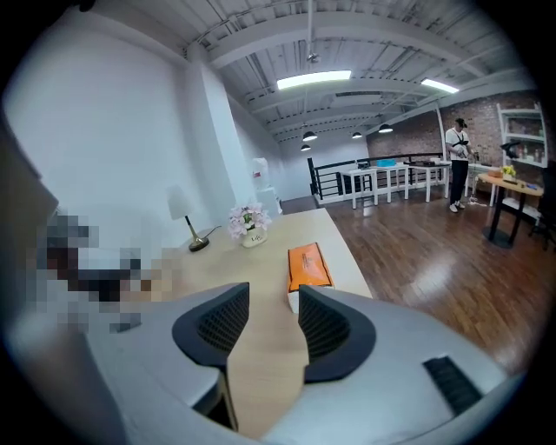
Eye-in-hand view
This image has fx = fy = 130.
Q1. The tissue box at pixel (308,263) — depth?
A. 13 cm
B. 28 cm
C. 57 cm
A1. B

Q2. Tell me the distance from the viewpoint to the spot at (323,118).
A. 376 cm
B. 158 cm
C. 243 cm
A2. A

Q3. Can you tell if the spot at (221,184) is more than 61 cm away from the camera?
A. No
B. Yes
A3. B

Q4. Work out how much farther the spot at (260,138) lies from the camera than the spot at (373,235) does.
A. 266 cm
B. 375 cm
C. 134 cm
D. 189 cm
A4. D

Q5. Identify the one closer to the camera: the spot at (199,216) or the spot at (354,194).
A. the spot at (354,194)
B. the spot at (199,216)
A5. B

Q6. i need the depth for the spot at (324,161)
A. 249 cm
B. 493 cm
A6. B

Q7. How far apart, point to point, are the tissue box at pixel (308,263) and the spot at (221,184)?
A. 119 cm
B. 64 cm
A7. A

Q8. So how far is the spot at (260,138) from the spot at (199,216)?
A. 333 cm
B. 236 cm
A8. A

